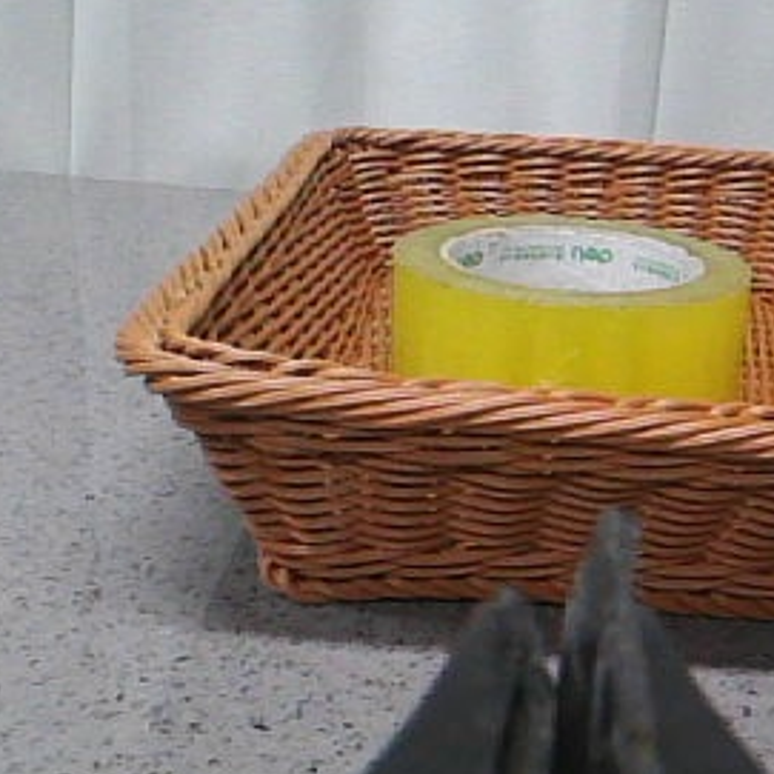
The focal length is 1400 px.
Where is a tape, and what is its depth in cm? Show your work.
Pixel: (615, 307)
Opposite edges: (394, 287), (747, 320)
Span in the image = √((747 − 394)² + (320 − 287)²) = 355 px
Real span ≈ 10.4 cm
Depth = focal length × real span / span in the image = 1400 × 10.4 / 355 = 41.0 cm
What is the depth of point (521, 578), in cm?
33.9
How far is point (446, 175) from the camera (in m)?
0.61
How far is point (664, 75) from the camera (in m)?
0.76
